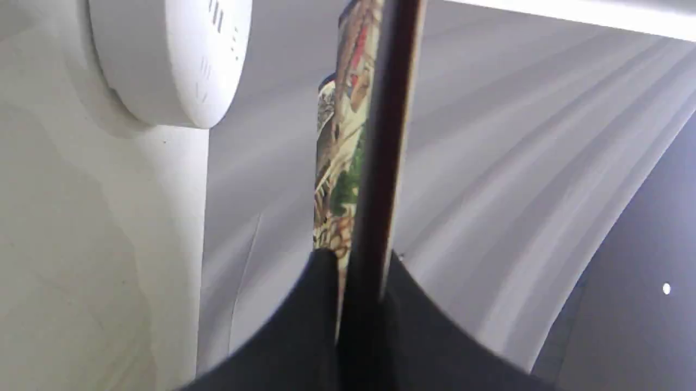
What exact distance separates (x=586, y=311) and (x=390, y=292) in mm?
4741

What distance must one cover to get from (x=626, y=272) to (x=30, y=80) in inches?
169.09

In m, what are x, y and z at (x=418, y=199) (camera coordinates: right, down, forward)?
(0.199, 0.083, 1.272)

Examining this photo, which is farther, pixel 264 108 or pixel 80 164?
pixel 264 108

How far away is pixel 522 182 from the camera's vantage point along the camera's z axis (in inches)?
49.28

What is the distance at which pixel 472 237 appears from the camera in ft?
4.254

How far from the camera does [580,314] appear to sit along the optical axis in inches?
167.76

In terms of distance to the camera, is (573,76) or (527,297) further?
(527,297)

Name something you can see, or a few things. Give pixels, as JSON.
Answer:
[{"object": "dark guard", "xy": [380, 163]}]

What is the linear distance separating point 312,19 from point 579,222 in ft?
2.774

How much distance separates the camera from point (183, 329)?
39.0 cm

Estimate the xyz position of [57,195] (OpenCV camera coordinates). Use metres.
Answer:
(-0.112, 0.011, 0.194)

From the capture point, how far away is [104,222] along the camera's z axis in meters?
0.235

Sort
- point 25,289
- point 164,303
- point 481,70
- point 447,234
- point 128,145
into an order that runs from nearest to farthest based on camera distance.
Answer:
point 25,289 → point 128,145 → point 164,303 → point 481,70 → point 447,234

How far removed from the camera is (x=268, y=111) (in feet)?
3.833

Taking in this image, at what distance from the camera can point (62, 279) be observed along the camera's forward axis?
0.671 ft

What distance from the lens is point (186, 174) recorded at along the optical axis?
342 millimetres

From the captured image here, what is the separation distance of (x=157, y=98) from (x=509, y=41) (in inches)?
41.10
